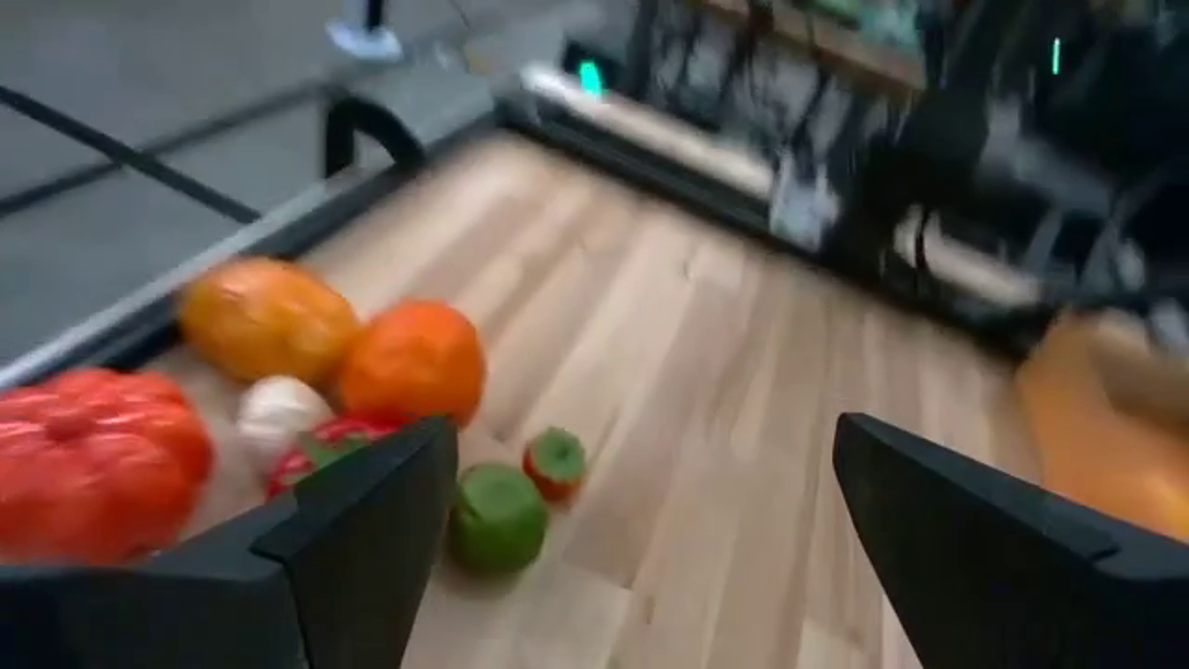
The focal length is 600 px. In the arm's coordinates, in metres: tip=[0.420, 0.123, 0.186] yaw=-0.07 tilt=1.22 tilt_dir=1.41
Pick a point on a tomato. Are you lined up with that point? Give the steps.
Tomato: at (104, 443)
Going straight down, the gripper lands: below the image
Gap right in the image: about -0.165 m
Gap up in the image: about 0.072 m
Image right, in the arm's axes = (cos(yaw), sin(yaw)) = (cos(-0.07), sin(-0.07)) = (0.998, -0.070)
Image up, in the arm's axes = (-sin(yaw), cos(yaw)) = (0.070, 0.998)
Move = gap right * image right + gap up * image up = -0.165 * (0.998, -0.070) + 0.072 * (0.070, 0.998) = (-0.160, 0.083) m
Goal = tip + move = (0.420, 0.123) + (-0.160, 0.083) = (0.260, 0.206) m
Length of the move = sqrt((-0.160)^2 + 0.083^2) = 0.180 m
Lined up (within 0.02 m)? 0.180 >= 0.02, so no
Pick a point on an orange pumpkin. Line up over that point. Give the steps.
Orange pumpkin: at (270, 324)
Going straight down, the gripper lands: below the image
Gap right in the image: about -0.139 m
Gap up in the image: about 0.154 m
Image right, in the arm's axes = (cos(yaw), sin(yaw)) = (cos(-0.07), sin(-0.07)) = (0.998, -0.070)
Image up, in the arm's axes = (-sin(yaw), cos(yaw)) = (0.070, 0.998)
Move = gap right * image right + gap up * image up = -0.139 * (0.998, -0.070) + 0.154 * (0.070, 0.998) = (-0.128, 0.163) m
Goal = tip + move = (0.420, 0.123) + (-0.128, 0.163) = (0.292, 0.286) m
Length of the move = sqrt((-0.128)^2 + 0.163^2) = 0.207 m
Lined up before the move (within 0.02 m)? 0.207 >= 0.02, so no
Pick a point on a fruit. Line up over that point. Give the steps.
Fruit: at (415, 368)
Going straight down, the gripper lands: below the image
Gap right in the image: about -0.067 m
Gap up in the image: about 0.136 m
Image right, in the arm's axes = (cos(yaw), sin(yaw)) = (cos(-0.07), sin(-0.07)) = (0.998, -0.070)
Image up, in the arm's axes = (-sin(yaw), cos(yaw)) = (0.070, 0.998)
Move = gap right * image right + gap up * image up = -0.067 * (0.998, -0.070) + 0.136 * (0.070, 0.998) = (-0.057, 0.140) m
Goal = tip + move = (0.420, 0.123) + (-0.057, 0.140) = (0.363, 0.263) m
Length of the move = sqrt((-0.057)^2 + 0.140^2) = 0.151 m
Lined up before the move (within 0.02 m)? 0.151 >= 0.02, so no
